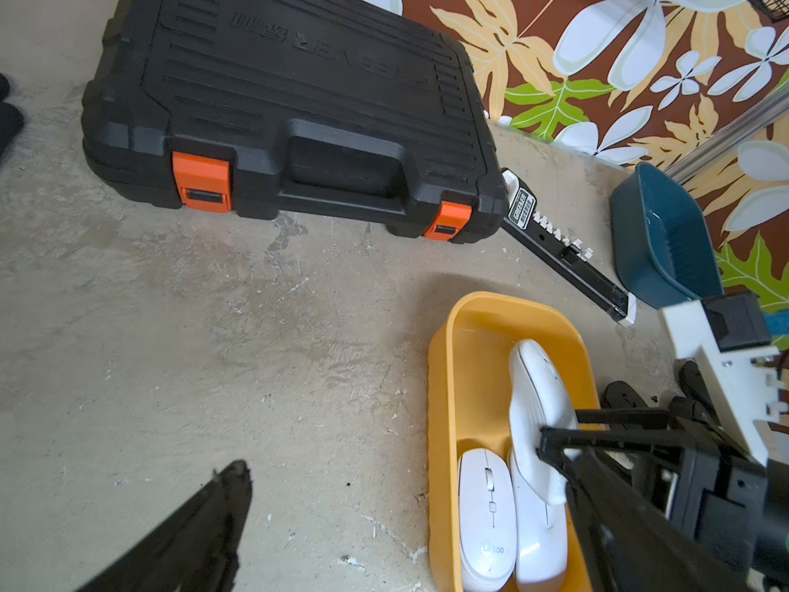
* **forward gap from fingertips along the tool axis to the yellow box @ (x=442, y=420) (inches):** 5
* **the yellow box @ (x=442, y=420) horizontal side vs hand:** right
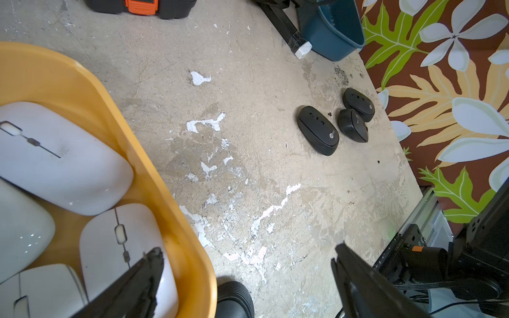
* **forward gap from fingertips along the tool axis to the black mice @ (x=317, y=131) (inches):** 9
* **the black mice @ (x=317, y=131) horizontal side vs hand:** right
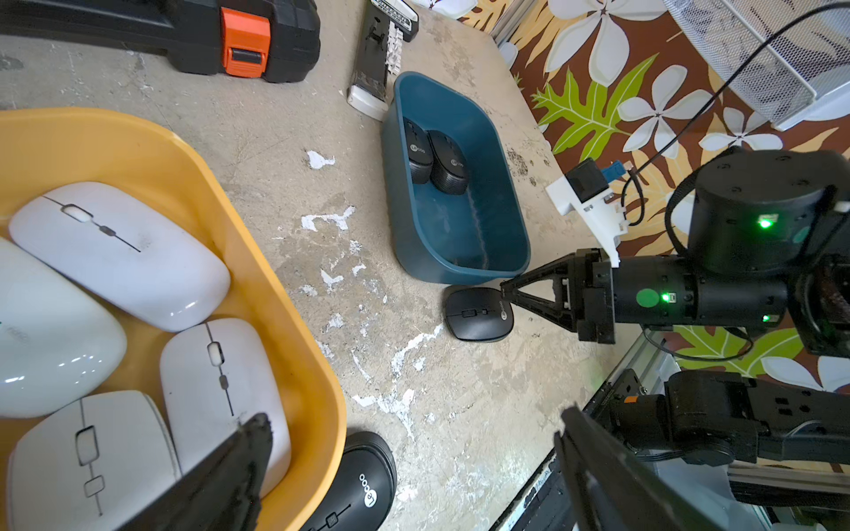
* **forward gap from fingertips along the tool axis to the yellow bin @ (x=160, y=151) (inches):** 5
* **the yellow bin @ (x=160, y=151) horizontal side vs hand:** left
